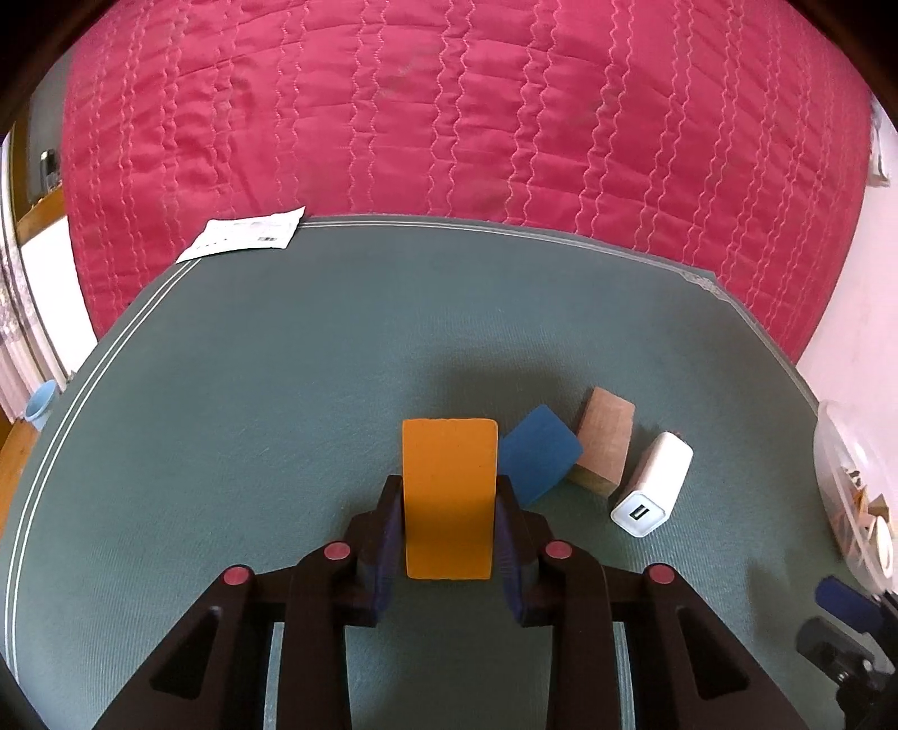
Query: In a mirrored, selfie-style preview of this shot, which way from the white paper slip is the charger: right or left?
Result: left
Query: To nest the white paper slip onto the tan block seen at 606,427, which horizontal direction must the white paper slip move as the camera sees it: left or right?
Result: right
Query: Within the frame, could more equal-width items be lined up side by side to the right of the charger than to its left?
Result: no
Query: Imagine walking toward the camera from a point far beyond both objects along its line of sight. Which would you reach first, the white paper slip or the charger?
Result: the white paper slip
Query: Should the photographer's focus distance for the orange block seen at 447,455 be set nearer or farther compared with that for the white paper slip?
Result: nearer
